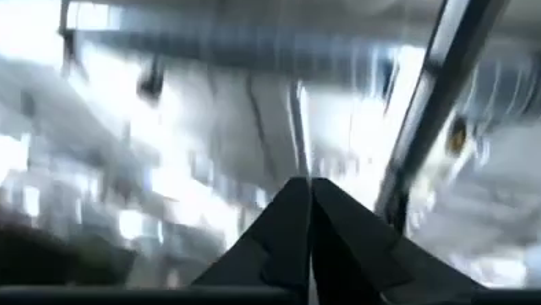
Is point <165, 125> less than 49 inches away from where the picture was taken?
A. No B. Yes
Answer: A.
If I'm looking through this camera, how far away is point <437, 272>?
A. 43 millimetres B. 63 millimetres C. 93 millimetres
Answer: B.
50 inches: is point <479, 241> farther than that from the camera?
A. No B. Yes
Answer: B.
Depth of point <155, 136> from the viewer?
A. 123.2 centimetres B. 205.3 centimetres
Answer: B.
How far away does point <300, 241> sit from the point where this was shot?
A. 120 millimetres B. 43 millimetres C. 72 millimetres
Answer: C.
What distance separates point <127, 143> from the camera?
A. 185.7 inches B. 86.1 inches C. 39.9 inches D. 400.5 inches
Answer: B.
